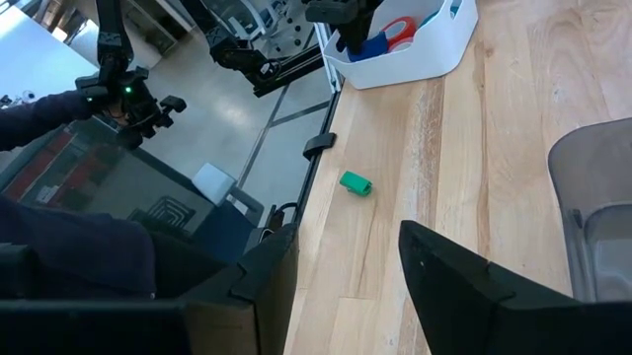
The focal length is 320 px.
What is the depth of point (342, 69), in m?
0.498
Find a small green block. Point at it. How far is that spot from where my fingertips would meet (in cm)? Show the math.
Where the fingertips would meet: at (348, 234), depth: about 10.9 cm
Small green block: at (358, 185), depth: about 37.8 cm
Forward = object depth - fingertip depth = 37.8 - 10.9 = 26.9 cm
Right of the fingertips: about 3.9 cm
Down from the fingertips: about -1.1 cm
Distance = sqrt(forward^2 + right^2 + down^2) = sqrt(26.9^2 + 3.9^2 + (-1.1)^2) = 27.2 cm
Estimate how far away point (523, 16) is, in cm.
39.2
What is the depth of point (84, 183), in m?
1.137
